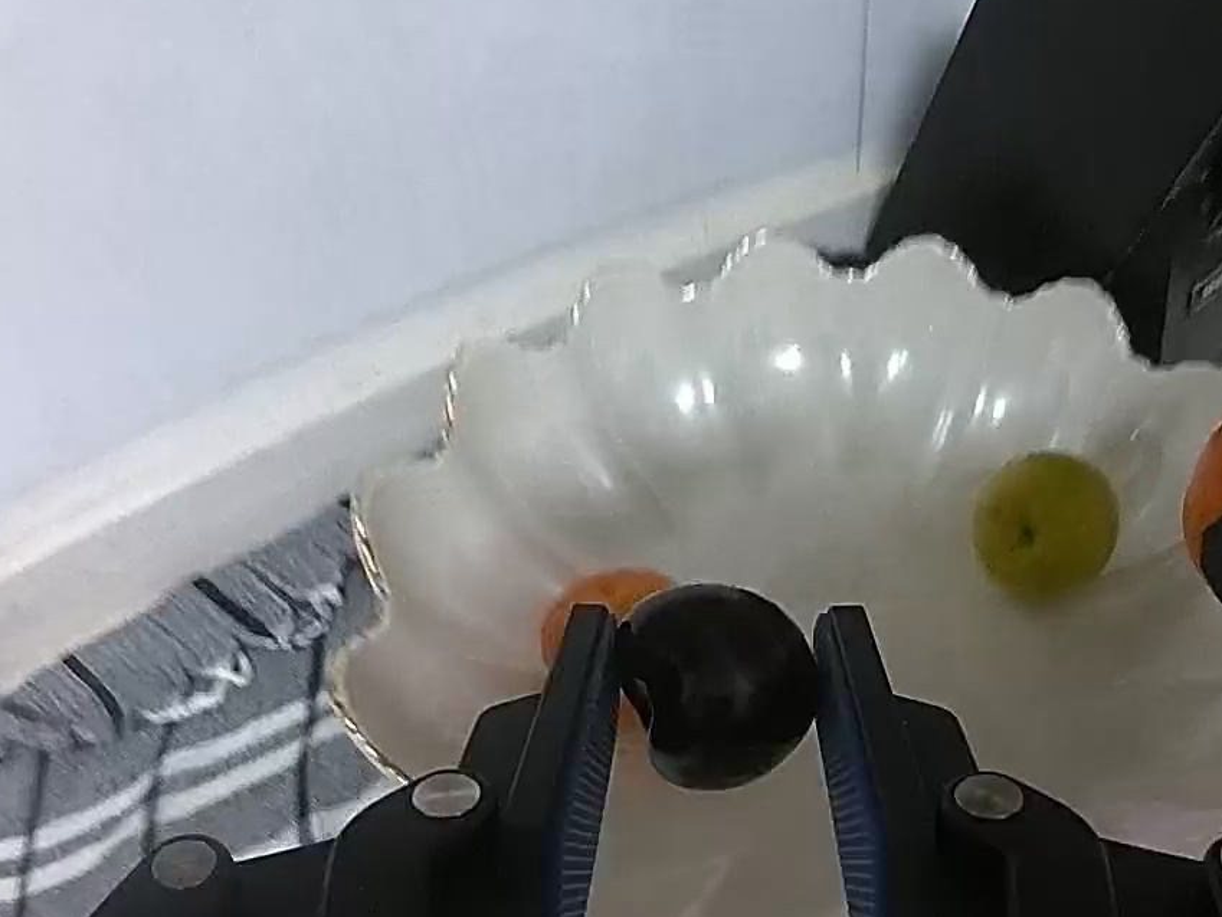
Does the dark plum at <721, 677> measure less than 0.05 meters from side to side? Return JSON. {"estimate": true}
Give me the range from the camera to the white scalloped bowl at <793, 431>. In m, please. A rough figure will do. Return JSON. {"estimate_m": 0.33}
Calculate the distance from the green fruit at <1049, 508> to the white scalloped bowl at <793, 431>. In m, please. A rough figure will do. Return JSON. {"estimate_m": 0.11}
